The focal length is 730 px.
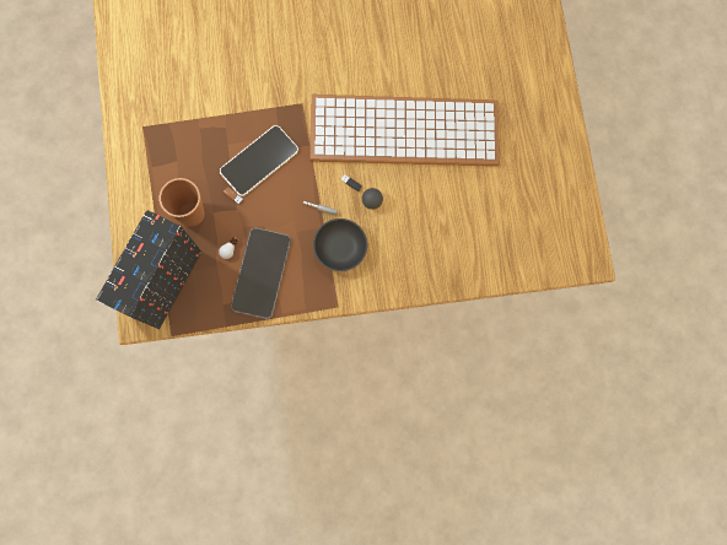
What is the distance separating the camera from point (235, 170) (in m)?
1.354

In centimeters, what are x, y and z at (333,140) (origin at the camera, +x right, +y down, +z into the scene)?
(-5.6, -24.7, 136.5)

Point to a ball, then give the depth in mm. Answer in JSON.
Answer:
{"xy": [372, 198], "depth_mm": 1329}

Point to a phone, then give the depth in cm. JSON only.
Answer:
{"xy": [258, 161], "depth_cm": 135.9}

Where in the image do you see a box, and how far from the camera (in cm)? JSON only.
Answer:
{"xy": [150, 270], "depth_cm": 112.2}

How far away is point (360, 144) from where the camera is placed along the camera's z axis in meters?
1.367

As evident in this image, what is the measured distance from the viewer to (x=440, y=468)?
221.4cm

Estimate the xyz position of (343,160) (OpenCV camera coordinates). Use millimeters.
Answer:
(-38, -210, 1364)

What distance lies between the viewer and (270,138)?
1.368m

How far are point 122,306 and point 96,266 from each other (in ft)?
4.059

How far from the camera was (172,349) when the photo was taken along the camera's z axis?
222.9 cm

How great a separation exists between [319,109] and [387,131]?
0.134m

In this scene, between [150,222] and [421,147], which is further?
[421,147]

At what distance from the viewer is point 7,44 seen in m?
2.363

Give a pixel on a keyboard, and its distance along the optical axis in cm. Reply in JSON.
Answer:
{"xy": [404, 130], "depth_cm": 137.6}

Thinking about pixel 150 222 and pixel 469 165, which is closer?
pixel 150 222

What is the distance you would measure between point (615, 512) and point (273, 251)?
1.497 meters

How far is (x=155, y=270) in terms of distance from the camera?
112.2cm

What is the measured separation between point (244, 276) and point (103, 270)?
1.104 meters

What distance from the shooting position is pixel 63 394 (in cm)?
218.9
